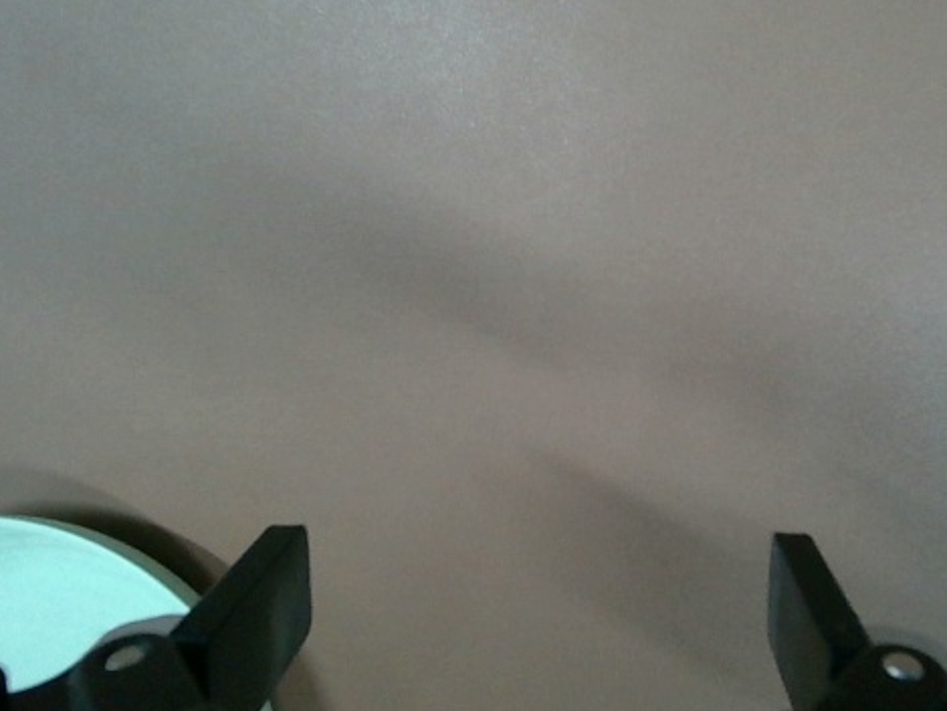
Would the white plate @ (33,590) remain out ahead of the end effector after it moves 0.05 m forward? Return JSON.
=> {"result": true}
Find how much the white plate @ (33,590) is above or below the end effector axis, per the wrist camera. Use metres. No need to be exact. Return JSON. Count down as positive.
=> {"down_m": 0.07}
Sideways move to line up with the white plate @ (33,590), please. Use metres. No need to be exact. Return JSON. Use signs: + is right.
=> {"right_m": -0.20}
